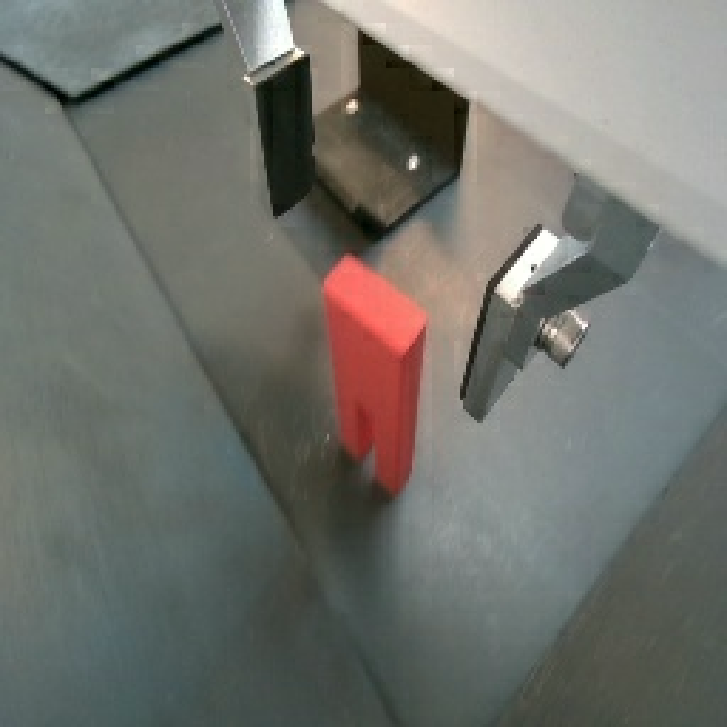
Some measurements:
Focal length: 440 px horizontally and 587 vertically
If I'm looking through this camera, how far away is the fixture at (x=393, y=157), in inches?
The depth is 13.7 in.
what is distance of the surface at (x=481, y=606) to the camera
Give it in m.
0.213 m, roughly.
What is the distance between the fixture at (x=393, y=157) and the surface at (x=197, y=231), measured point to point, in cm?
15.8 cm or so.
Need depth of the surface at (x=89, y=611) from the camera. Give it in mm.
About 146 mm.
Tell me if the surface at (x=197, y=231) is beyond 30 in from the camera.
No.
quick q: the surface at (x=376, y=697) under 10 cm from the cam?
No.
